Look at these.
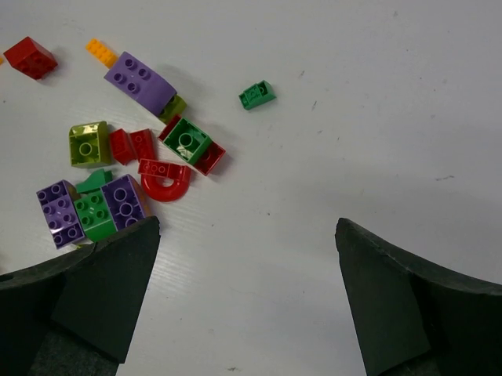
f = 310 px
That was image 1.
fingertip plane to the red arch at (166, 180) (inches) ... 5.0
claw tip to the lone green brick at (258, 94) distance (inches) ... 7.7
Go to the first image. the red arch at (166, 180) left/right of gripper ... left
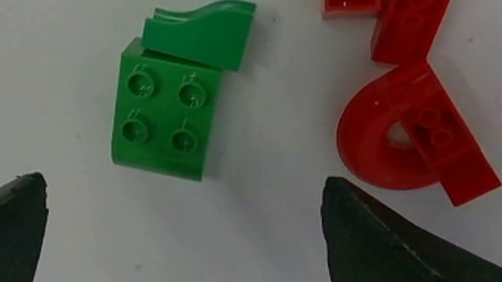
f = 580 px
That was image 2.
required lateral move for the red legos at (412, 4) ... right
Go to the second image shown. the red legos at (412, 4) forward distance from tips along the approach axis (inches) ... 1.9
